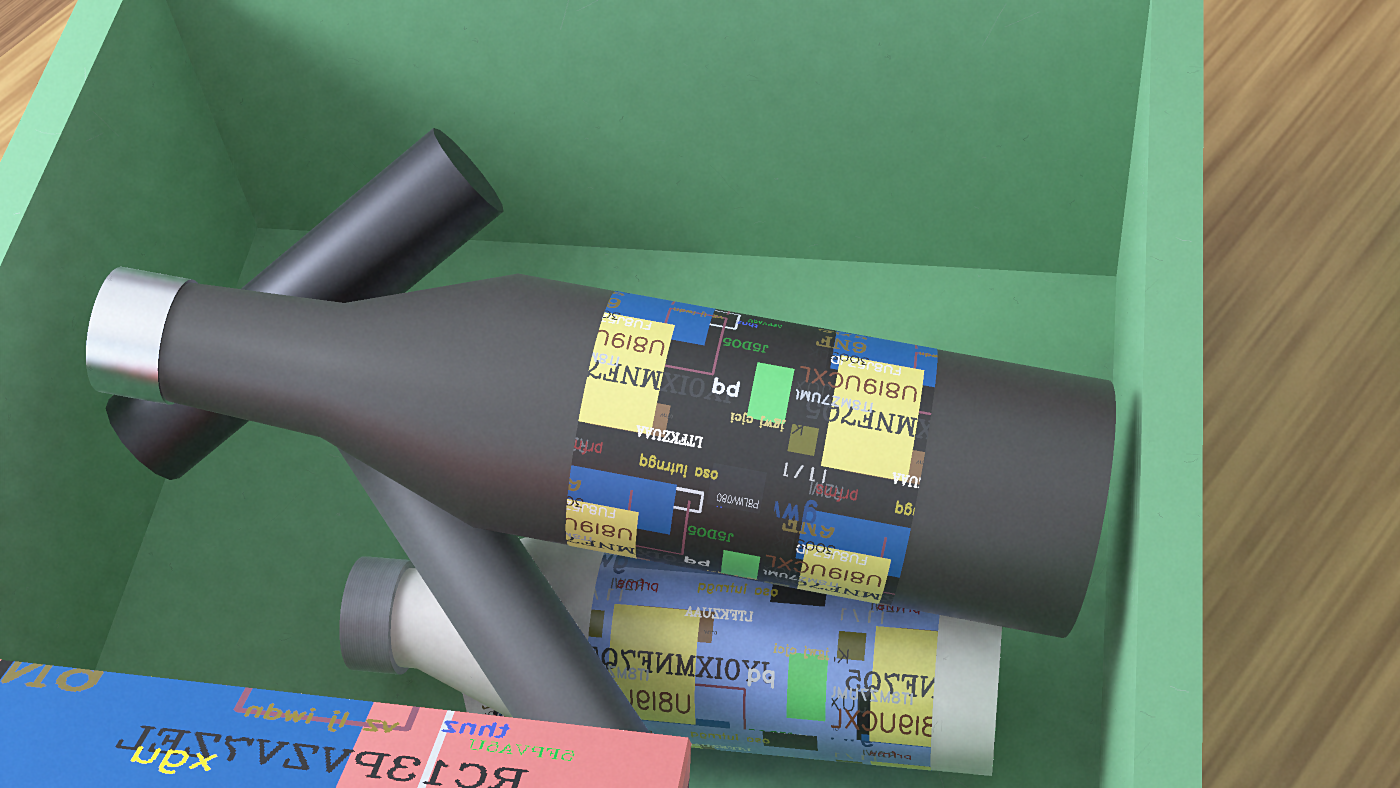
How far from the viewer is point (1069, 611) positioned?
436 mm

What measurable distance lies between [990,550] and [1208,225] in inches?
8.96

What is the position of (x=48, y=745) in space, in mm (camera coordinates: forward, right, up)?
(404, -132, -71)

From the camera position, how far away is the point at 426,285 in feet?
2.05

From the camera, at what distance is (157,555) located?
57.4cm

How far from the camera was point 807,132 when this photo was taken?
0.57 metres

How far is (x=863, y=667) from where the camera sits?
18.76 inches

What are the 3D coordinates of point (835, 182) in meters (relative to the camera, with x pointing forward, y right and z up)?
(0.588, 0.040, 0.063)

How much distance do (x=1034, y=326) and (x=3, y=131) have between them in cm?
36.2

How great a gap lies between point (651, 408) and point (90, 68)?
0.20 metres

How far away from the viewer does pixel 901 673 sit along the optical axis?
1.558 feet

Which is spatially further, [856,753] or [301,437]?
[301,437]

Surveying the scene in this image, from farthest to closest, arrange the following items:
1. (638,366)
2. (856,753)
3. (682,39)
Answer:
(682,39) > (856,753) > (638,366)

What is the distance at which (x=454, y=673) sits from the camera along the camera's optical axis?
505mm

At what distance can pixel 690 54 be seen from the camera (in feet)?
1.82

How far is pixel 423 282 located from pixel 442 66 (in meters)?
0.08

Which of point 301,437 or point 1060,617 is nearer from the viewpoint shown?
point 1060,617

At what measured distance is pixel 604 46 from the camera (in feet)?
1.83

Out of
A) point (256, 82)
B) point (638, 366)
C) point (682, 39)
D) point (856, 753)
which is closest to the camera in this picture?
point (638, 366)

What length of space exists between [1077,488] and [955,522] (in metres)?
0.03

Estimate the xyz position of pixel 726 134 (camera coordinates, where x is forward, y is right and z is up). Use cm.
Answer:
(57.9, 0.8, 7.6)
